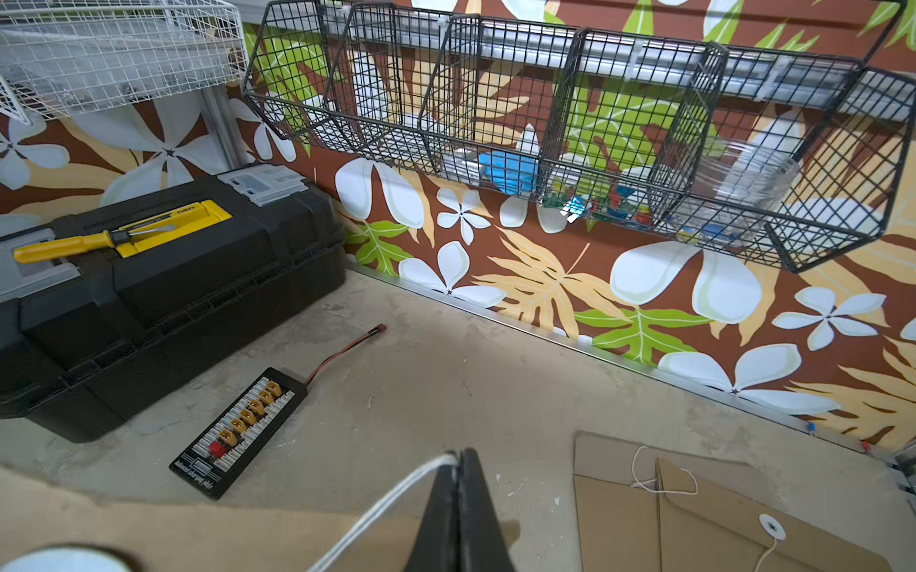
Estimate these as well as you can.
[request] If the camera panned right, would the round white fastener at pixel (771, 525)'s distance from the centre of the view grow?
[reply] No.
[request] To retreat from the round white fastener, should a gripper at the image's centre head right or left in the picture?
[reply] Left.
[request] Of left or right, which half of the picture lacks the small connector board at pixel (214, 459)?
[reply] Right.
